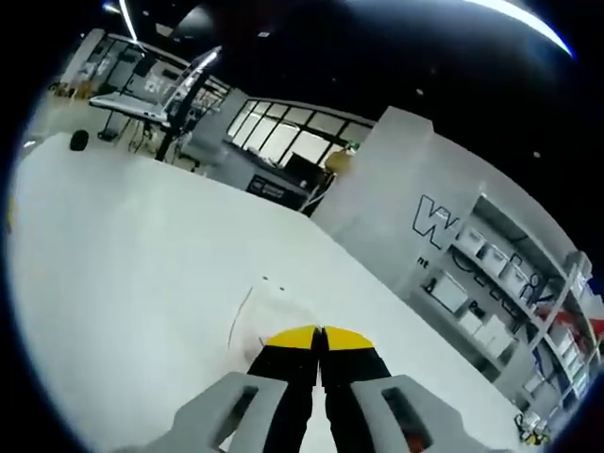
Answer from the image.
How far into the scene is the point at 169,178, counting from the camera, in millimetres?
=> 415 mm.
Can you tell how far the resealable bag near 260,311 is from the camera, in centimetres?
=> 25.4 cm.
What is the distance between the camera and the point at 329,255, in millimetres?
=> 694 mm.
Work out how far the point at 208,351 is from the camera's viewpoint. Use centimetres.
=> 15.1 cm.
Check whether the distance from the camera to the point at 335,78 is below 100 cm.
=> No.
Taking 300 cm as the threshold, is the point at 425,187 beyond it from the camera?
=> No.
